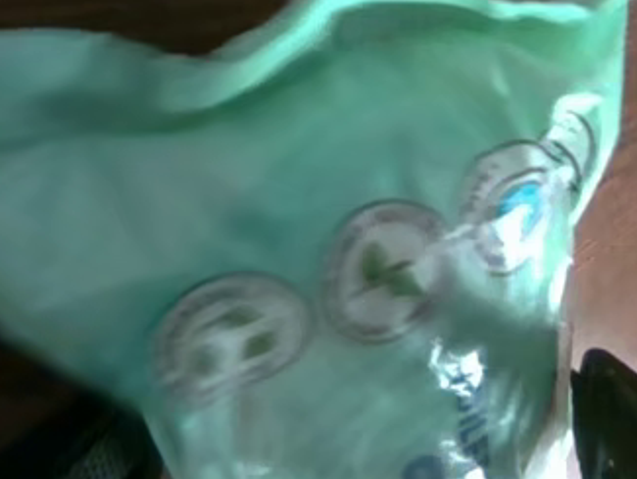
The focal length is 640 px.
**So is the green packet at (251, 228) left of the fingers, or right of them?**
left

